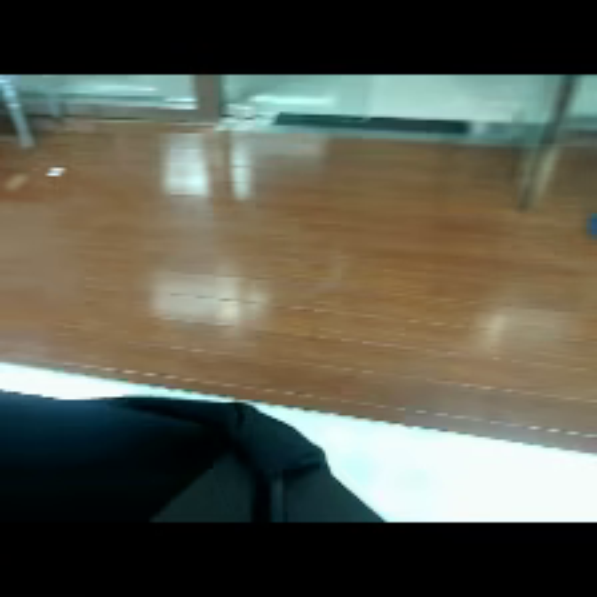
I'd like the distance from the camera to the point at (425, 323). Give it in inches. It's roughly 39.4 in from the lens.
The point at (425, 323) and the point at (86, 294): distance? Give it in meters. Around 0.590 m.
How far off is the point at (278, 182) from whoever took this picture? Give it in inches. Roughly 51.0 in from the viewpoint.
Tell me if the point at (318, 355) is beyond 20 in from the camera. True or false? true
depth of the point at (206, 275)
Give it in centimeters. Maybe 110.7 cm.
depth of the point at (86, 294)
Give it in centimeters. 109.2 cm.
